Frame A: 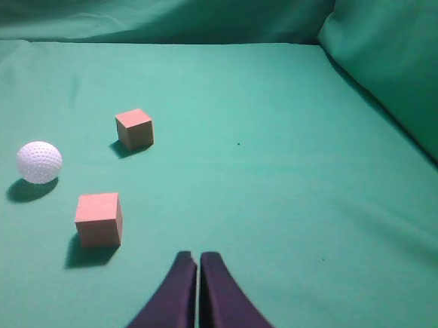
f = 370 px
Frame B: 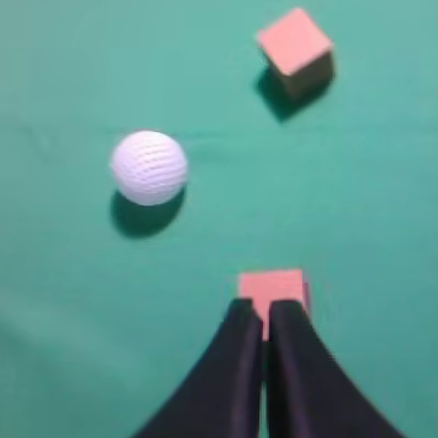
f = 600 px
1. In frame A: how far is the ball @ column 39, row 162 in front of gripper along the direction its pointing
8.1 inches
